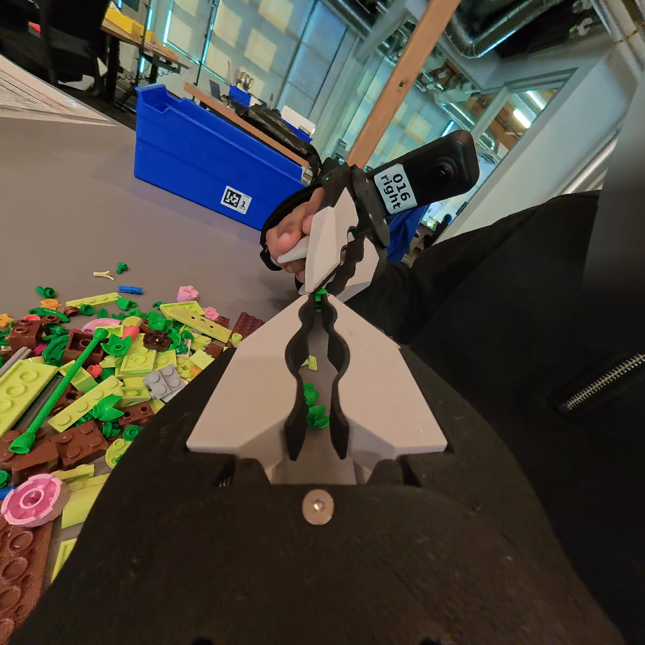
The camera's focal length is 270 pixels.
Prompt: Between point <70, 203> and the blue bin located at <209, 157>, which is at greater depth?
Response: blue bin located at <209, 157>

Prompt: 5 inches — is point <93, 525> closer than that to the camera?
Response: yes

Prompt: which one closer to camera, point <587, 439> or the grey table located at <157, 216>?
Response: point <587, 439>

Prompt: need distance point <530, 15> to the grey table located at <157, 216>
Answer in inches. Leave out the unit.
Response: 150.8

